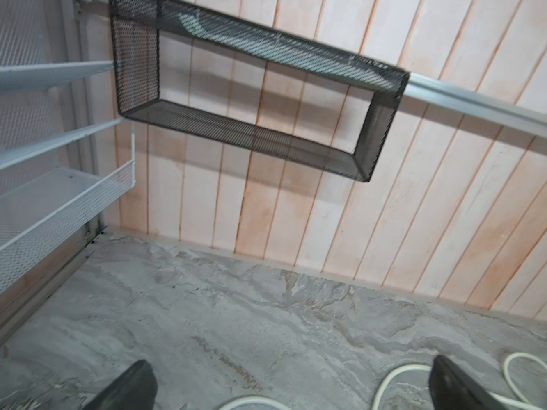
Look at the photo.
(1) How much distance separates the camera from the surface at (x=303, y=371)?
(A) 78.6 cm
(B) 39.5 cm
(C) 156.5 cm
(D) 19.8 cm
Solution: B
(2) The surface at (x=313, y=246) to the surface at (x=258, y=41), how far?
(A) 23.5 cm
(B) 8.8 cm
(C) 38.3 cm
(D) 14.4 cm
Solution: C
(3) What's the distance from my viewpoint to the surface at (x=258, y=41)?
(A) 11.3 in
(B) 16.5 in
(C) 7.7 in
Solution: A
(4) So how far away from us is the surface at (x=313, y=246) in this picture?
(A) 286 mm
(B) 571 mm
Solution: B
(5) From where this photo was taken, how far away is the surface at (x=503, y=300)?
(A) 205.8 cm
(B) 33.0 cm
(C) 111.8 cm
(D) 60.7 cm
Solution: D
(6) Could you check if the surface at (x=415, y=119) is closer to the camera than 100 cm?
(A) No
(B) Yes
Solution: B
